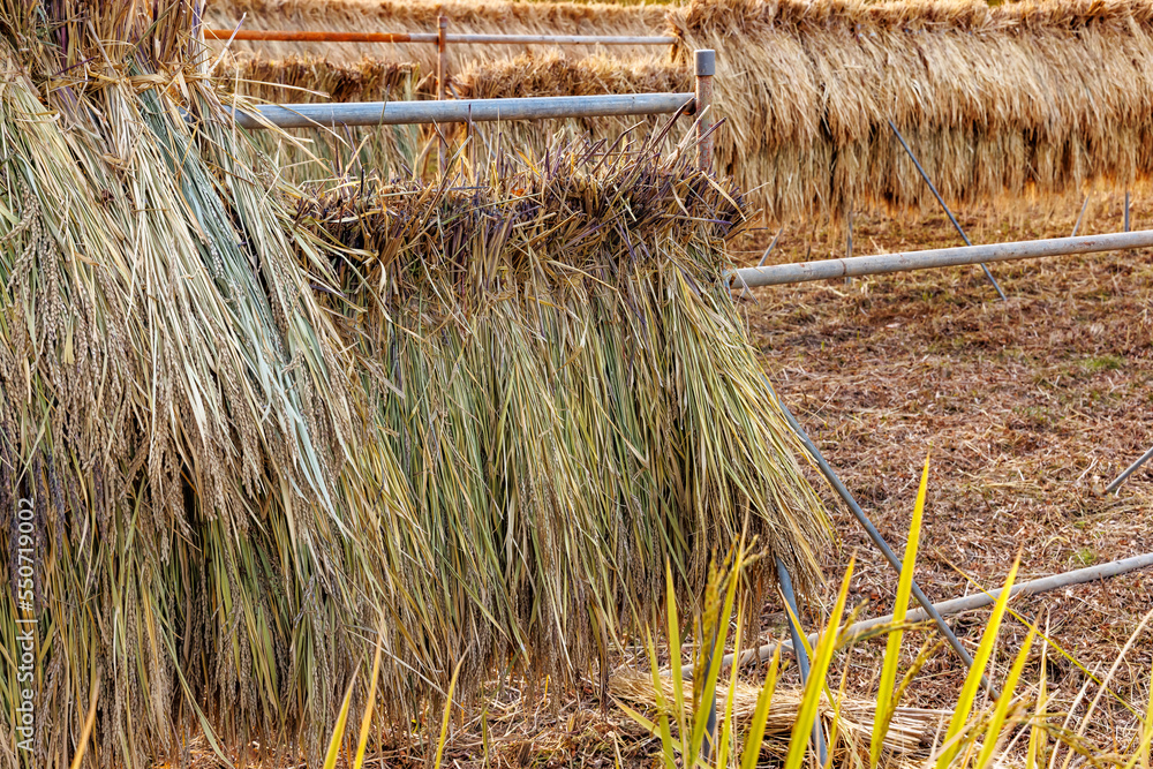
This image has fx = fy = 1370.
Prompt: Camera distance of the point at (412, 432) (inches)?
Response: 83.9 in

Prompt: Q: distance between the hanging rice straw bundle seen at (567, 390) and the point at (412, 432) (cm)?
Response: 27.6 cm

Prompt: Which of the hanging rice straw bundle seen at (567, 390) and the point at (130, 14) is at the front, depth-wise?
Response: the point at (130, 14)

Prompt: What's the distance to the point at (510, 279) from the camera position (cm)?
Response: 218.7 cm

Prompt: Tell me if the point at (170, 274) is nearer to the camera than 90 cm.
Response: no

